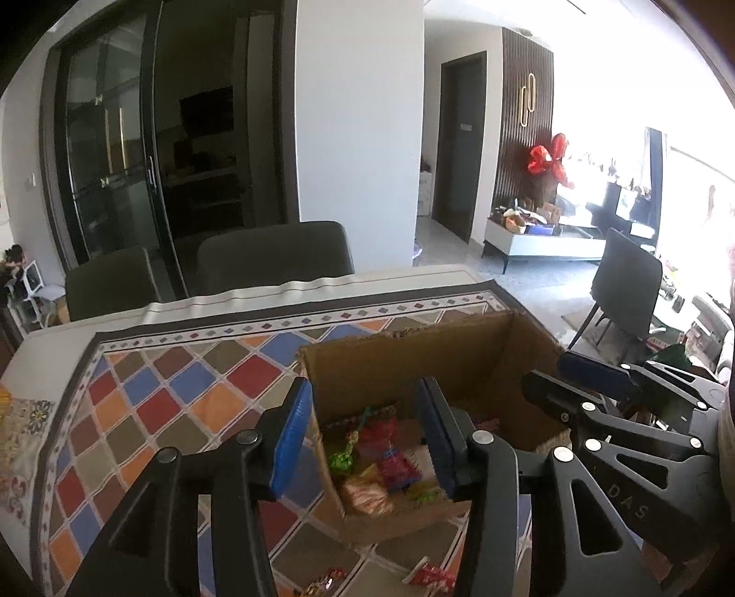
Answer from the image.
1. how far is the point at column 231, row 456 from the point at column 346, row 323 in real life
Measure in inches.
about 17.2 inches
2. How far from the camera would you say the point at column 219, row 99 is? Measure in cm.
about 214.1 centimeters
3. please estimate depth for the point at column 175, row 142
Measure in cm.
about 227.3 centimeters
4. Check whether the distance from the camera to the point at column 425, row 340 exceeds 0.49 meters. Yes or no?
no
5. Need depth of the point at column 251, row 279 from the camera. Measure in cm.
about 61.2 centimeters
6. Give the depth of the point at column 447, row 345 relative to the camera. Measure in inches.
about 10.7 inches
